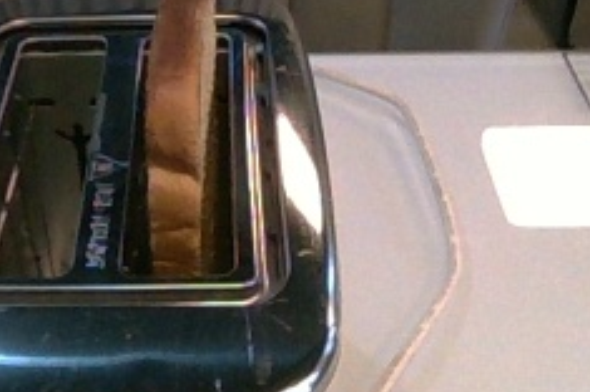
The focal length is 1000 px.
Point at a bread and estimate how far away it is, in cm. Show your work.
Position in the image: (182, 134)
Opposite edges: (144, 126), (214, 126)
Span in pixels = 214 - 144 = 70 px
Physical span ~ 2.4 cm
Depth = focal length * physical span / span in pixels = 1000 * 2.4 / 70 = 34.3 cm
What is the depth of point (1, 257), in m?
0.351
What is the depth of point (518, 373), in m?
0.516
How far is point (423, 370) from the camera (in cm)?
51.8
